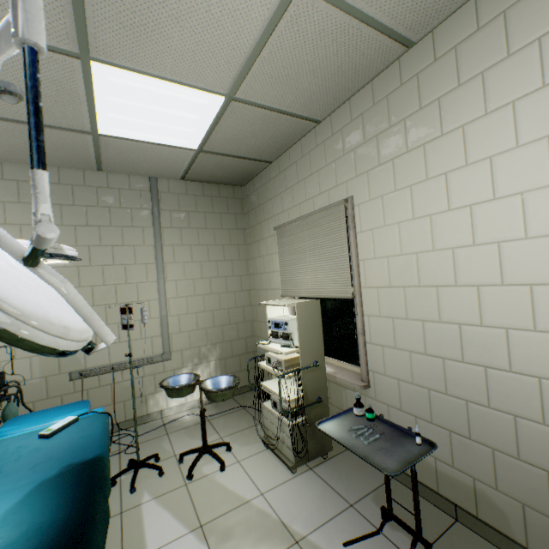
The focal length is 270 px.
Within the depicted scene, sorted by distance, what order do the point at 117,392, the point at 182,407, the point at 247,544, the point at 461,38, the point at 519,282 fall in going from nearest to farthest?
the point at 519,282 < the point at 461,38 < the point at 247,544 < the point at 117,392 < the point at 182,407

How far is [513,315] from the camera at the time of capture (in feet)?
5.09

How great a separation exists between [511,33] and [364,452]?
7.94 feet

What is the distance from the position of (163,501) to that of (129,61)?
3.33m

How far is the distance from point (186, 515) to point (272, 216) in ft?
10.5

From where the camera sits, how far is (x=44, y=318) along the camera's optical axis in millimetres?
834

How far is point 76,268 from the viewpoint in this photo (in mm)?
3342

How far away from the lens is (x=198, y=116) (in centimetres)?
251

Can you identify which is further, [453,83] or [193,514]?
[193,514]

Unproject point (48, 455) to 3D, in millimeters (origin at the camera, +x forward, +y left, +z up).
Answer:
(1508, 1242, -992)

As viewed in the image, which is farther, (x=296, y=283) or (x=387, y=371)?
(x=296, y=283)

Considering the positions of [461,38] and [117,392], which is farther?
[117,392]

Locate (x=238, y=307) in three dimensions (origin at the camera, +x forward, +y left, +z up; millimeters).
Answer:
(4355, 578, -524)

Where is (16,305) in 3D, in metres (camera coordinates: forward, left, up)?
(0.77, 0.73, -0.09)

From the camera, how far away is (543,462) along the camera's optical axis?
1.48 metres

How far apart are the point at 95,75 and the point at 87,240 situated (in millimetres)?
2064

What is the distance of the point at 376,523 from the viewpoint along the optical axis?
1.90 metres

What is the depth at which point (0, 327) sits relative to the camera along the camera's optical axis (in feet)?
2.45

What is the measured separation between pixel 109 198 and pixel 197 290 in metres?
1.66

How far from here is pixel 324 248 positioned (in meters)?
2.83

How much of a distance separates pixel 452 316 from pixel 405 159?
1.17 metres

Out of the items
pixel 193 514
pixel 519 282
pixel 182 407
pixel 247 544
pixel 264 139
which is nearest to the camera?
pixel 519 282

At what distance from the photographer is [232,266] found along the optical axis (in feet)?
14.3
